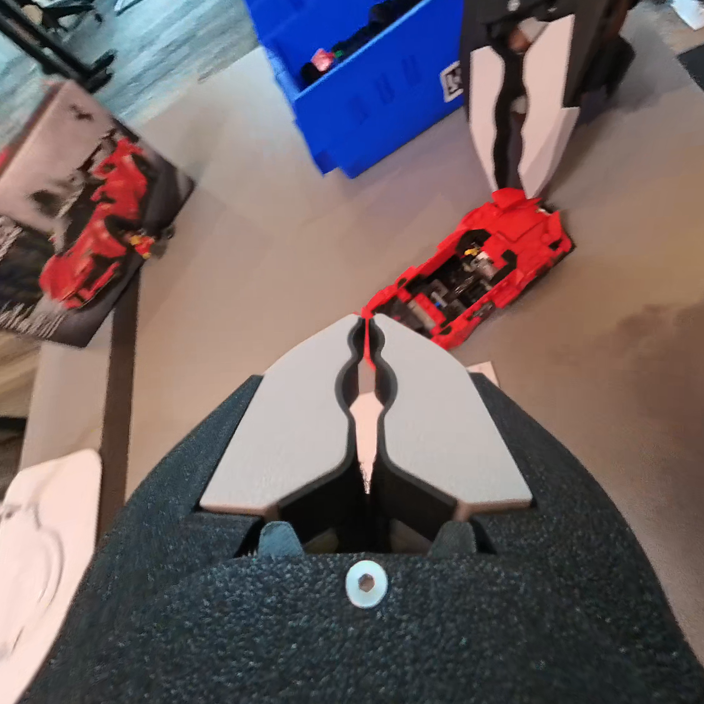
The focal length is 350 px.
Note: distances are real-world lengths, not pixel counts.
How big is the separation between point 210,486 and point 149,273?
18.04 inches

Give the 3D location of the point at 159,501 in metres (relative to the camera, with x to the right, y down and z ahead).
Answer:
(-0.036, 0.028, 0.068)

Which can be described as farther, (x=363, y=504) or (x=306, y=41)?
(x=306, y=41)

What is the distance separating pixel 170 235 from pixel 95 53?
11.002ft

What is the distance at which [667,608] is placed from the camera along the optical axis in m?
0.049

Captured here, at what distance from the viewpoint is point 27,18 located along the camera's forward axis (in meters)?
2.192

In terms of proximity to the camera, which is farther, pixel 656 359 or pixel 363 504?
pixel 363 504

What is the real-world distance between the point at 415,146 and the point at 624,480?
314 mm

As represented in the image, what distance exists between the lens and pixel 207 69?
74.49 inches

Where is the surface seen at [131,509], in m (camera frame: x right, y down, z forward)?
(-0.040, 0.029, 0.067)

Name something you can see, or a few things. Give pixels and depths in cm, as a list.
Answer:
- blue bin (356,62): 24.0 cm
- car (482,268): 24.3 cm
- box (65,219): 38.0 cm

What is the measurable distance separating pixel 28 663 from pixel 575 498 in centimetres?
52.4

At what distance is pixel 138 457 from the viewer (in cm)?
37.1

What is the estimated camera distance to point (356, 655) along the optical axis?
0.044 metres

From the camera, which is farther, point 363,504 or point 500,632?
point 363,504

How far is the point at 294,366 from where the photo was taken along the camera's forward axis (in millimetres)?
100

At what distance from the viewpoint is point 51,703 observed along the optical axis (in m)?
0.046

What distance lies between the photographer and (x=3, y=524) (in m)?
0.427
